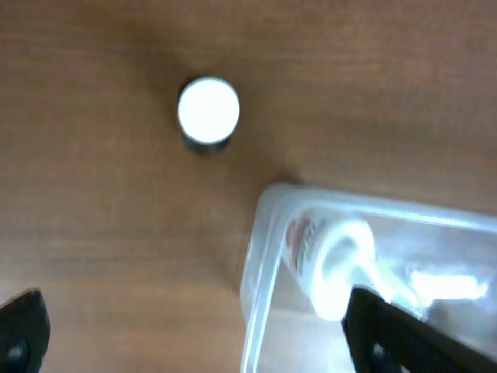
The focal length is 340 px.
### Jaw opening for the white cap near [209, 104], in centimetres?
2.9 cm.

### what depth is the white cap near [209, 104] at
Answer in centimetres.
16.0 cm.

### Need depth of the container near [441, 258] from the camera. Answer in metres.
0.294 m.

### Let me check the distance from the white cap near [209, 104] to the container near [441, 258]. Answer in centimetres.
26.9 cm.

